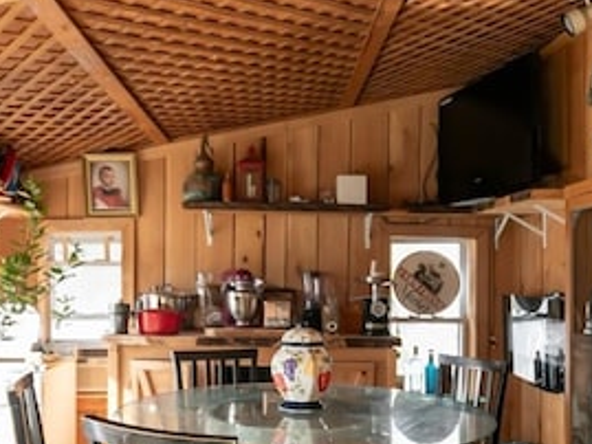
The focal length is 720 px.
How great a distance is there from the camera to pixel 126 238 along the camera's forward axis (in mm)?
4477

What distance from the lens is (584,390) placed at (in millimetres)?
2988

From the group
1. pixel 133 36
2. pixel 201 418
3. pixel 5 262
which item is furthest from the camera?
pixel 5 262

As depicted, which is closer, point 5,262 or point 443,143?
point 5,262

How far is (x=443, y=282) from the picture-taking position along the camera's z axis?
4.61m

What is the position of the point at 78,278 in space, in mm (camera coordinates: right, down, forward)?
(-1414, 364, 4572)

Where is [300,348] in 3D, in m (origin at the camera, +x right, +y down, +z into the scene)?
(0.01, 0.44, 2.46)

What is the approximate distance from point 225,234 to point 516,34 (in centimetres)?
200

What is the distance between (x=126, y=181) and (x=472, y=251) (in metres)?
2.22

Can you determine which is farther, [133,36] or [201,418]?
[133,36]

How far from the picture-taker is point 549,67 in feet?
13.4

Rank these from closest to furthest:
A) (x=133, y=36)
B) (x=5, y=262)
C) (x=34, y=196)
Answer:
(x=133, y=36), (x=5, y=262), (x=34, y=196)

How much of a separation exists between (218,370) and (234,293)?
714 millimetres

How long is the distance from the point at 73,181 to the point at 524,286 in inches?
113

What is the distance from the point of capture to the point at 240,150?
4.54 metres

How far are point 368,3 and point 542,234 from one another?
183 centimetres

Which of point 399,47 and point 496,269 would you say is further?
point 496,269

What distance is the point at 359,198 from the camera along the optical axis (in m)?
4.42

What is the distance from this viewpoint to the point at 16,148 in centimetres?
414

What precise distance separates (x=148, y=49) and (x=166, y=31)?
0.63 ft

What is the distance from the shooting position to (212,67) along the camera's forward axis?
338 centimetres

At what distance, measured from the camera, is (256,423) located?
2265 millimetres

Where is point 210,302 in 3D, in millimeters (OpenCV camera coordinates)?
(-531, 494, 4360)
